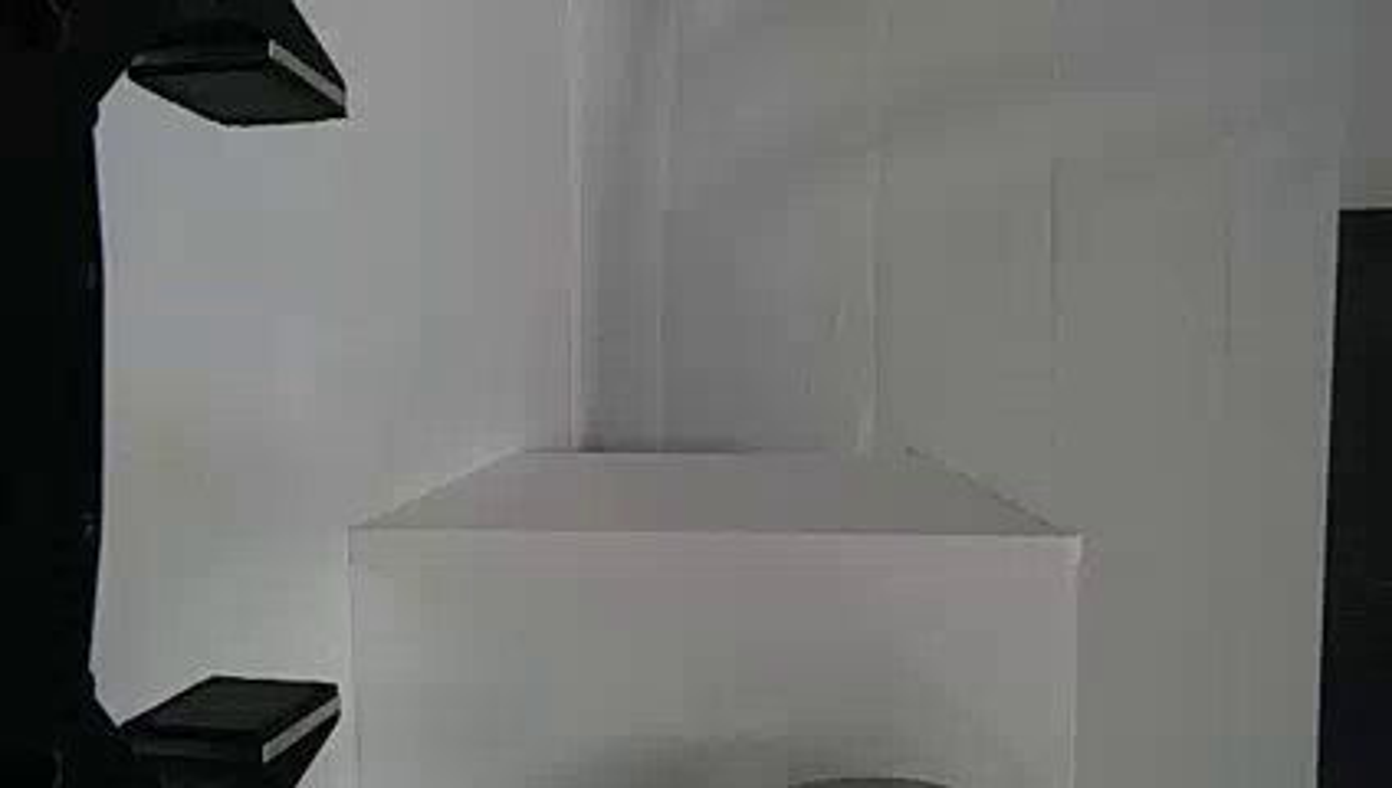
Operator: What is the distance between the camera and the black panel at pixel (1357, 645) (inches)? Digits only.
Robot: 37.7
